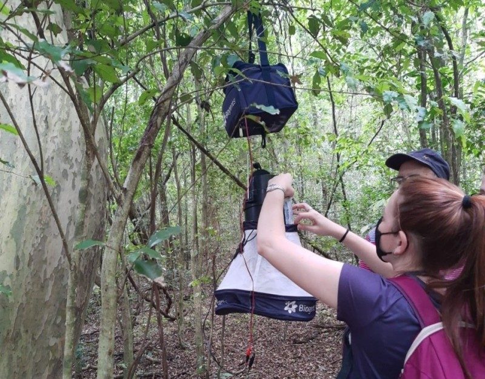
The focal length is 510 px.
Prompt: Find the depth of the thin tree trunk at [130, 191]. Round it. Use a full sentence.
Response: The distance from the camera to the thin tree trunk at [130, 191] comes out to 1.6 m.

Prompt: Checking: how far is the navy baseball cap at [422, 159] from the black face mask at [378, 241]? Round it. Use a full sentence.
Response: The estimated distance from the black face mask at [378, 241] to the navy baseball cap at [422, 159] is 0.8 m.

Prompt: What's the camera's distance to the navy baseball cap at [422, 159]? Round it. Use a full sentence.
Response: The depth of the navy baseball cap at [422, 159] is 2.2 m.

Prompt: Looking at this photo, what's the depth of the blue trap bag at [259, 273]? Round it. Use a full sentence.
Response: The camera sees the blue trap bag at [259, 273] at a depth of 1.7 m.

Prompt: Would you say point [89, 259] lies more than 4.3 m from where the camera is? True or false?
Response: False

